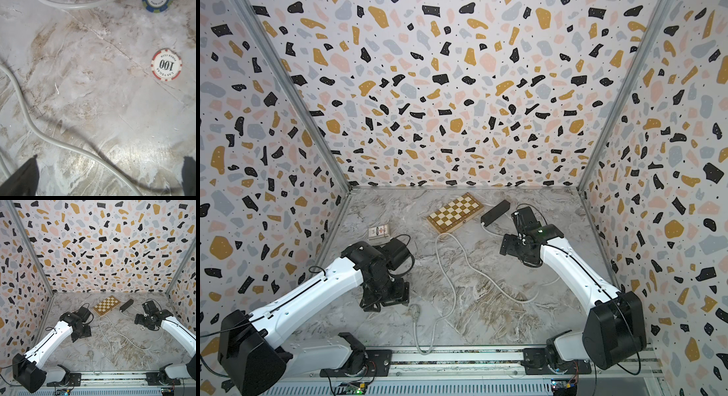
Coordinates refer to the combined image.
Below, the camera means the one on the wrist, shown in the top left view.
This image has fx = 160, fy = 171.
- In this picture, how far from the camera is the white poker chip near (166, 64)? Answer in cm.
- 21.8 cm from the camera.
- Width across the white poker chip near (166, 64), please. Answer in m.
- Best guess: 0.041 m.
